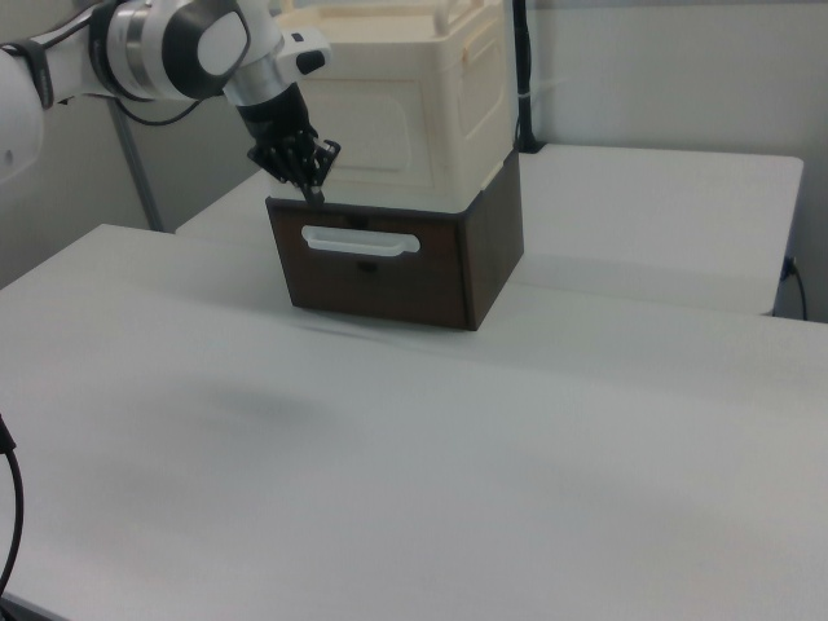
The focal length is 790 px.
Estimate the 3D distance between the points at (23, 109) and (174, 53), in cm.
18.3
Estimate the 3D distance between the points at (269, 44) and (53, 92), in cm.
22.5
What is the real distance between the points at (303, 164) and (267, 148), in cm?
5.0
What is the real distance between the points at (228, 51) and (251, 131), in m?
0.157
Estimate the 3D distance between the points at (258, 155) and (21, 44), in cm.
31.8
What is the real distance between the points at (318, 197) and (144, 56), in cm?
31.5
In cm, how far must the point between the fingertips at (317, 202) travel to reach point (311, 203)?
1.3
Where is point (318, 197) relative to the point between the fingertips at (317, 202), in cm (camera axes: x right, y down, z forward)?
0.4, -0.4, -2.0
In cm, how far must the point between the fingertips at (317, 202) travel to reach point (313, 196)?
2.2
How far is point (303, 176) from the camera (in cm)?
98.6
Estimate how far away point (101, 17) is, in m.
0.775
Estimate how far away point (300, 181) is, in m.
1.000
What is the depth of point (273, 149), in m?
0.956
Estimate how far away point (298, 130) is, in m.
0.921
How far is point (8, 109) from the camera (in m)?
0.580
